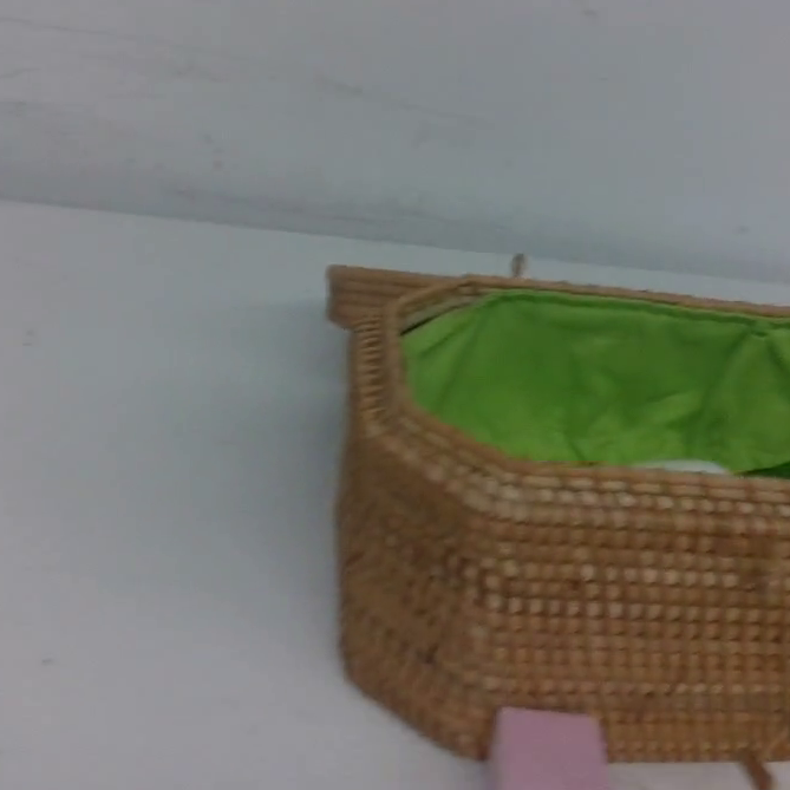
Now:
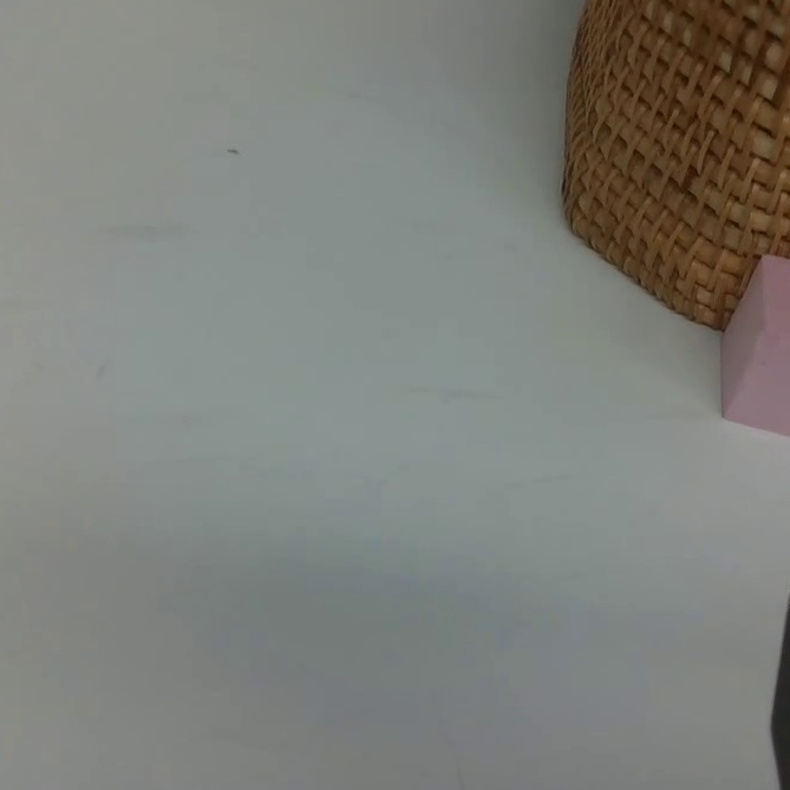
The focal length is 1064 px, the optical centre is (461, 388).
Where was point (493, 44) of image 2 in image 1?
[286, 489]
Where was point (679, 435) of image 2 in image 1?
out of view
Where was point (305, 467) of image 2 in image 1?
out of view
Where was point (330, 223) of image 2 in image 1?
[142, 716]
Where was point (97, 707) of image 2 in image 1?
out of view
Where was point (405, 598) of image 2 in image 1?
out of view
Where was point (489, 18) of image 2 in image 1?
[282, 461]
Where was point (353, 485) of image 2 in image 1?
out of view
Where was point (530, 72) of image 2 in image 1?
[319, 513]
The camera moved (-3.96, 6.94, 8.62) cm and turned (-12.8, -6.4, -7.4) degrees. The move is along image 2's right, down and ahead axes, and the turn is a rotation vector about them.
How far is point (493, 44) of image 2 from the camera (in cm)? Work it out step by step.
In image 1: (286, 489)
Lens distortion: small
Without the rotation = (286, 489) rotated by (12.8, 6.4, 7.4) degrees = (410, 235)
Shift in y = 235 - 44 = 191 px
Pixels from centre = 235 - 388 = -153 px
Depth = (focal length * move down - pixels from centre * move ahead) / shift = (1064 * 6.94 - (-153) * 8.62) / 191 = (7384.16 - (-1318.86)) / 191 = 8703.02 / 191 = 45.6 cm
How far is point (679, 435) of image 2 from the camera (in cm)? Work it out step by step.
In image 1: out of view, so can't triangulate
Depth by eye ~ 30.1 cm
